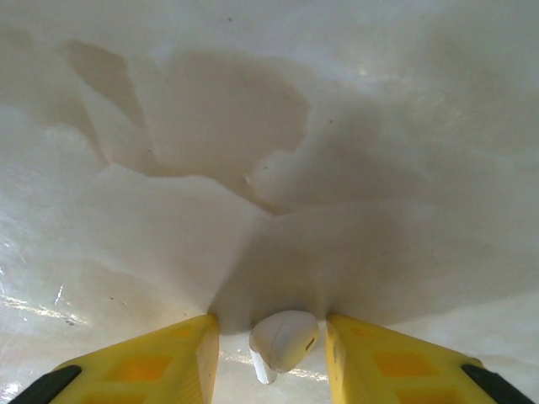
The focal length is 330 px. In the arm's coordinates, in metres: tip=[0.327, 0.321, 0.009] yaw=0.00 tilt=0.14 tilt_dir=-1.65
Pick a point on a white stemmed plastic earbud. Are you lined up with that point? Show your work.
White stemmed plastic earbud: at (281, 340)
Spot straight below the gripper: (271, 330)
Error right in the image ≈ 0.002 m
Error up in the image ≈ 0.006 m (measured in the arm's xy plane; from this camera angle, the point appears below the landing spot)
Image right, in the arm's axes = (cos(yaw), sin(yaw)) = (cos(0.00), sin(0.00)) = (1.000, 0.000)
Image up, in the arm's axes = (-sin(yaw), cos(yaw)) = (0.000, 1.000)
Move = error right × image right + error up × image up = 0.002 × (1.000, 0.000) + 0.006 × (0.000, 1.000) = (0.002, 0.006) m
New position = tip + move = (0.327, 0.321) + (0.002, 0.006) = (0.329, 0.327) m
Distance to move = √(0.002² + 0.006²) = 0.006 m
Lined up (within 0.02 m)? 0.006 < 0.02, so yes
